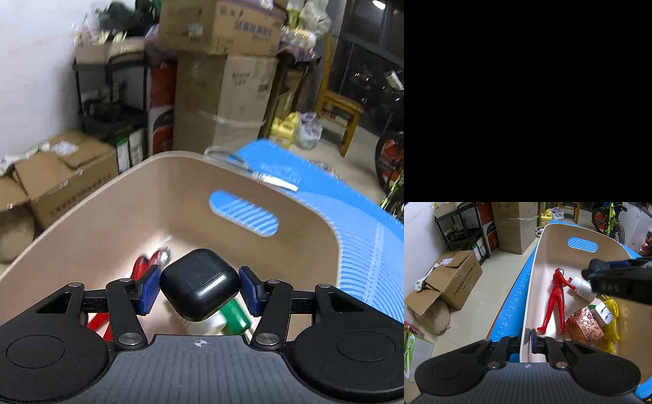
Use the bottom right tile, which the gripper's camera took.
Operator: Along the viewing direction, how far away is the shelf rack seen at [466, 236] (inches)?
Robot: 26.6 in
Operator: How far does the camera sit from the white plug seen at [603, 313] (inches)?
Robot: 6.3 in
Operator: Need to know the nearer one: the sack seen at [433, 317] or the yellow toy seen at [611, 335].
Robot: the yellow toy
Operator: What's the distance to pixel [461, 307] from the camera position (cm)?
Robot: 73.9 cm
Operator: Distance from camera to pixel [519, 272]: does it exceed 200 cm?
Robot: no
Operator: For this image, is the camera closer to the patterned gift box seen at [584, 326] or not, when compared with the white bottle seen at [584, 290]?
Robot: yes
